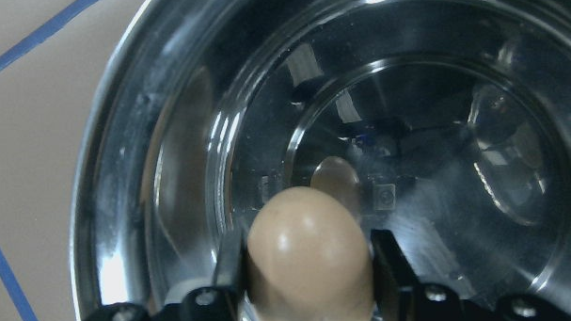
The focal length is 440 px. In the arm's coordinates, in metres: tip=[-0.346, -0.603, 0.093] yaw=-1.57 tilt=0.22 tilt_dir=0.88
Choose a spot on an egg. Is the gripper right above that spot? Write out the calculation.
Egg: pixel (309, 252)
Spot straight below the gripper: (306, 257)
Offset right in the picture ≈ 0.004 m
Offset up in the picture ≈ 0.011 m
Picture right, in the arm's axes = (cos(yaw), sin(yaw)) = (cos(-1.57), sin(-1.57)) = (0.001, -1.000)
Picture up, in the arm's axes = (-sin(yaw), cos(yaw)) = (1.000, 0.001)
Move = offset right × picture right + offset up × picture up = 0.004 × (0.001, -1.000) + 0.011 × (1.000, 0.001) = (0.011, -0.004) m
Goal = tip + move = (-0.346, -0.603) + (0.011, -0.004) = (-0.335, -0.607) m
Distance to move = √(0.011² + (-0.004)²) = 0.012 m
Lined up (within 0.02 m)? 0.012 < 0.02, so yes
